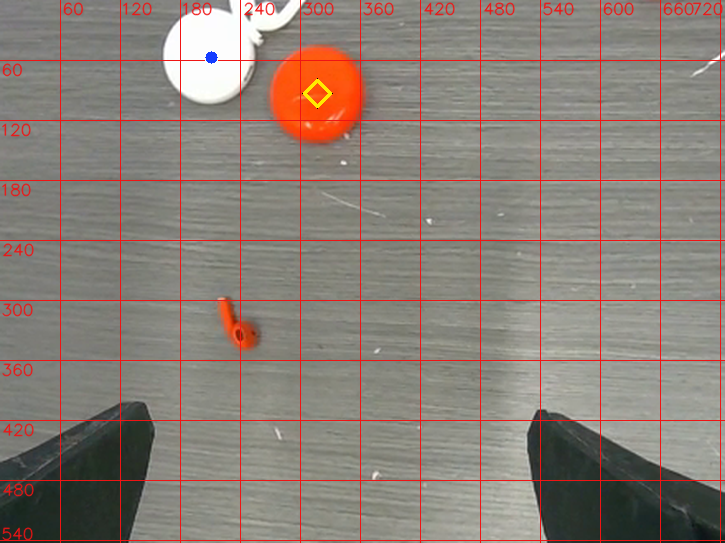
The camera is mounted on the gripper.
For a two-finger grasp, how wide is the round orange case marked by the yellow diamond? 0.048 metres
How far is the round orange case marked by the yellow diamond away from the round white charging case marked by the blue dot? 0.062 metres
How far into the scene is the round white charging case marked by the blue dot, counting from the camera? 0.336 metres
